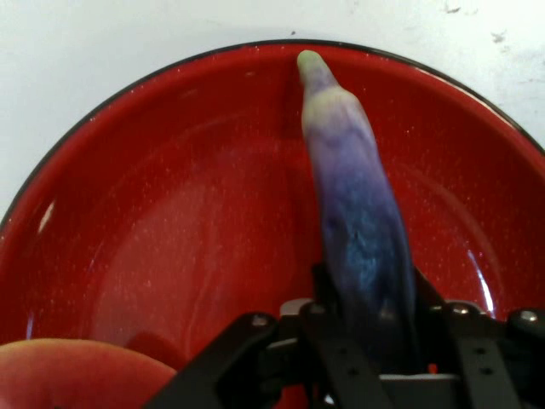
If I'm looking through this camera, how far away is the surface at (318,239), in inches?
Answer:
9.0 in.
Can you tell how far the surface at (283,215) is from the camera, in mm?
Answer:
232 mm.
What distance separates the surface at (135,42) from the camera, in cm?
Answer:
25.7 cm.
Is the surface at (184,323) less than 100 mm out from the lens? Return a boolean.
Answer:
False
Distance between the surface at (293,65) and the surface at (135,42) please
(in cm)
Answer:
8.9 cm.
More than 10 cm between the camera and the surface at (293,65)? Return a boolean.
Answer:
True
